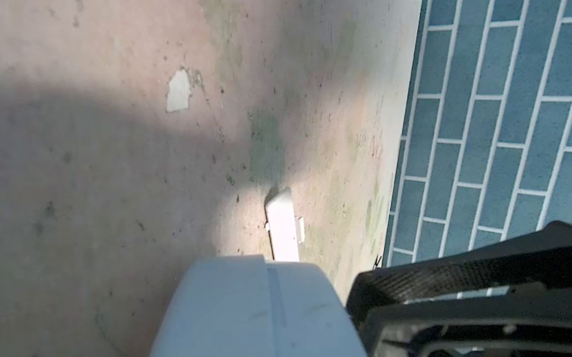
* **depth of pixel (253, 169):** 15cm
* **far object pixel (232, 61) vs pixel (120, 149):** Pixel (232, 61)
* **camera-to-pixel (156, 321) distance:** 10cm
